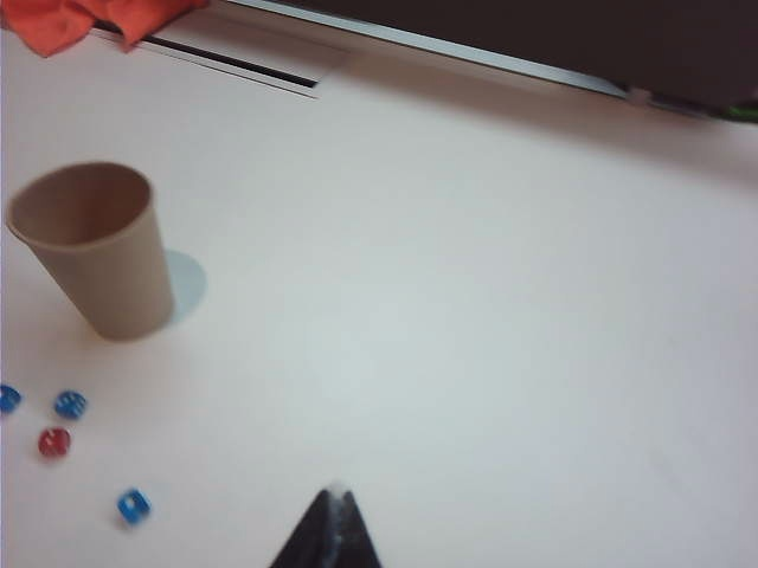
Tell me which is closer to the gripper: the red dice at column 53, row 444 or the tan paper cup at column 85, row 218.
closer: the red dice
Along the direction of approach, how far does the die at column 69, row 405 lie ahead of the tips, in cm?
Close to 15.9 cm.
From the jaws, how far left or right is the die at column 69, row 405, in cm?
Looks like 17.3 cm to the left.
